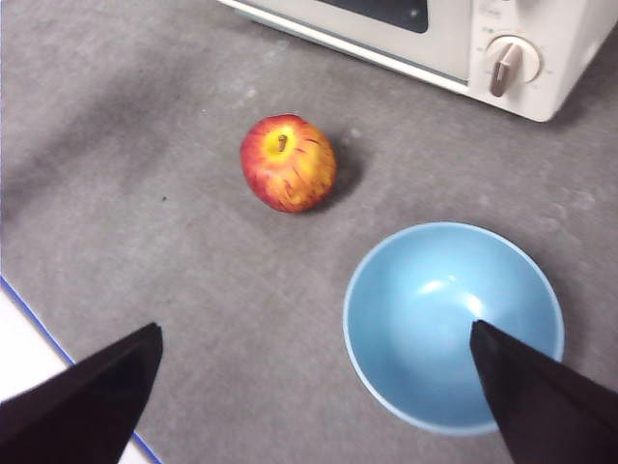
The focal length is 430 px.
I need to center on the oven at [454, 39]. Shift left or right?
right
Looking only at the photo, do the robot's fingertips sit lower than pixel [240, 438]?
no
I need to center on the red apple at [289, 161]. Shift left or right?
left
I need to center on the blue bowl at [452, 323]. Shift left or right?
right
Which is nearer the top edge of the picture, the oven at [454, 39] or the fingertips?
the oven at [454, 39]
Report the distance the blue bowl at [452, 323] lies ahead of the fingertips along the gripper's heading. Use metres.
0.152 m
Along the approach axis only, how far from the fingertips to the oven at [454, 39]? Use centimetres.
23.2 cm
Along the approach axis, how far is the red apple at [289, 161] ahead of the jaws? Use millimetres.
211 mm
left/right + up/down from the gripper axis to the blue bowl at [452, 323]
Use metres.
0.092 m to the right; 0.095 m down
